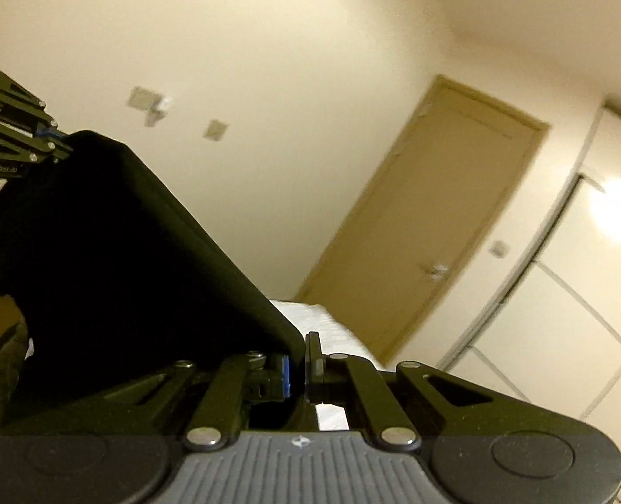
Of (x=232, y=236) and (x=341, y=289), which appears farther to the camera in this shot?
(x=341, y=289)

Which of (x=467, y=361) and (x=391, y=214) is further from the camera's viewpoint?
(x=391, y=214)

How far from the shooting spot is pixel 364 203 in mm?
2686

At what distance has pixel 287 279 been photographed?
277.1cm

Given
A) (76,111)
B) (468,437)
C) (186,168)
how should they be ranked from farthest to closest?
(186,168), (76,111), (468,437)

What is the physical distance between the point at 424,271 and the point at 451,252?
24.7cm

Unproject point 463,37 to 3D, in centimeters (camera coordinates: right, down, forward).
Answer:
(135.7, -188.7, 218.1)

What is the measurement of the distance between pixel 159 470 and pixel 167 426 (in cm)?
1.7

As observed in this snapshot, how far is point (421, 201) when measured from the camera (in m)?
2.362

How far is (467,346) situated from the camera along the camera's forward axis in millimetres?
1914

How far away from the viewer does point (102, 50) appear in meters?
0.943

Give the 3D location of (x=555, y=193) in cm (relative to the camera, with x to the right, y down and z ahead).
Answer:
(161.1, -40.1, 167.8)

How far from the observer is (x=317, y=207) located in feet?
8.104

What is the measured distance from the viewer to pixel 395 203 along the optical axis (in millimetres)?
2498

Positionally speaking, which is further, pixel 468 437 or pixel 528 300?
pixel 528 300

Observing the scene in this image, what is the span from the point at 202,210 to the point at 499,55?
8.407 feet

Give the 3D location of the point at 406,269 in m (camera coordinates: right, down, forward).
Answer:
(0.708, 0.128, 2.345)

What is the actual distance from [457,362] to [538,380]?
0.581 m

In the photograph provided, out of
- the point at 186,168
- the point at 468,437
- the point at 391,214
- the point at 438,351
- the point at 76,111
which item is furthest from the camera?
the point at 391,214

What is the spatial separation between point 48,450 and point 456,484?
7.3 centimetres

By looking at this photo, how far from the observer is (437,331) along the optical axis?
2.085m

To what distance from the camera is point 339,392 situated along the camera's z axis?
3.57 inches

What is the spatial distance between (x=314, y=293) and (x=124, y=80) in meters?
2.238
